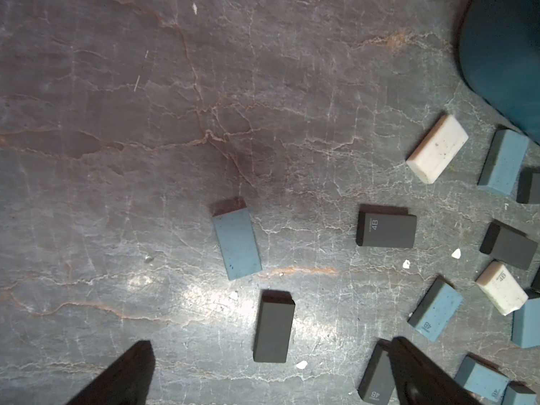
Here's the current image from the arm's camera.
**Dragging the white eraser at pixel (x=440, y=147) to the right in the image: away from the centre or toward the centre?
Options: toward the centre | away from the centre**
away from the centre

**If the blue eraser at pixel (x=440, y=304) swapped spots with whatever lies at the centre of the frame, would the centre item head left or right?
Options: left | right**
right

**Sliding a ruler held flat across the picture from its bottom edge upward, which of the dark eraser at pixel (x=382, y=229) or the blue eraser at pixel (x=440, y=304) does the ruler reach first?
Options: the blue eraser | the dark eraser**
the blue eraser

